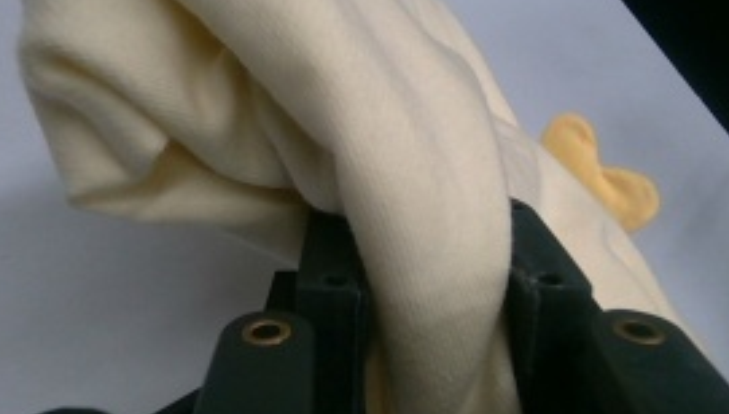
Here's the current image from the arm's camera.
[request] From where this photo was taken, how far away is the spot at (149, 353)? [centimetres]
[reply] about 14.0 centimetres
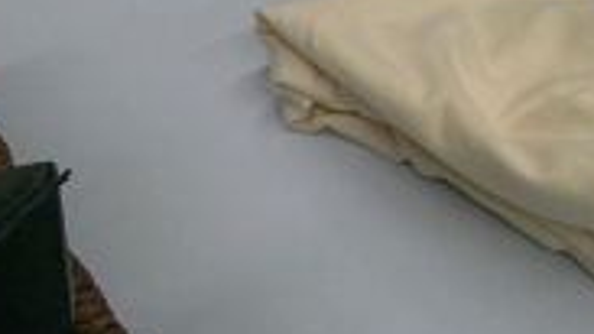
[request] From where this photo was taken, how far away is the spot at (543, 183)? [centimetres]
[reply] about 23.4 centimetres
